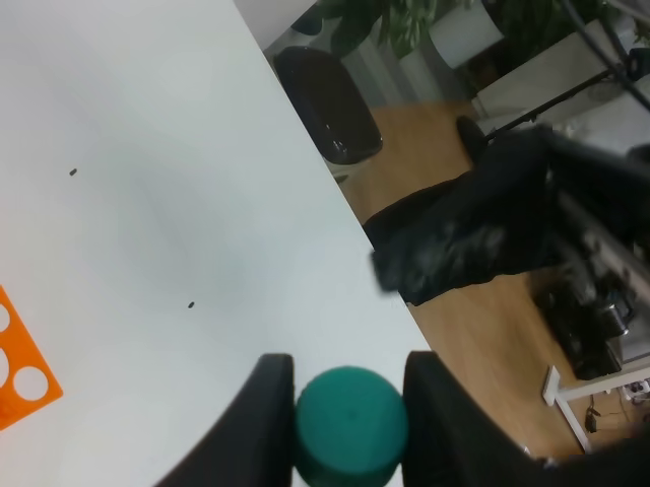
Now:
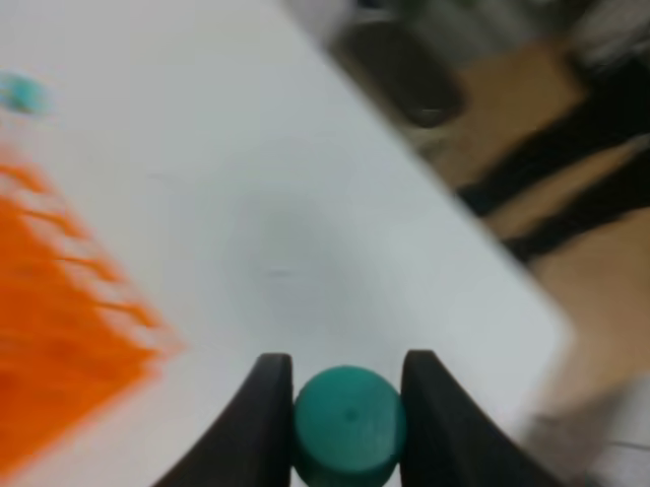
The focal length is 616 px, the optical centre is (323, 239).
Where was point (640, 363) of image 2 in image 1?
hidden
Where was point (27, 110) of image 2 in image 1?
out of view
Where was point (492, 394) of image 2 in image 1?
hidden
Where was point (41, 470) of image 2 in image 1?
out of view
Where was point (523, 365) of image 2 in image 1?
hidden
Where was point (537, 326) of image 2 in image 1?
hidden
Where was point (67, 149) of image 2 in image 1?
out of view
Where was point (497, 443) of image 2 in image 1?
on the gripper
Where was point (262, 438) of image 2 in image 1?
on the gripper
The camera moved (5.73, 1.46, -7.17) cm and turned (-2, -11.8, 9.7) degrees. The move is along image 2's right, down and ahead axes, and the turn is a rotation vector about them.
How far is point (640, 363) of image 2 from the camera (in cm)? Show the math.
Same point in image 1: hidden, so can't triangulate
Depth: about 201.4 cm
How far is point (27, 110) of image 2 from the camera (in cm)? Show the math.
Same point in image 1: out of view, so can't triangulate
Depth: about 50.8 cm
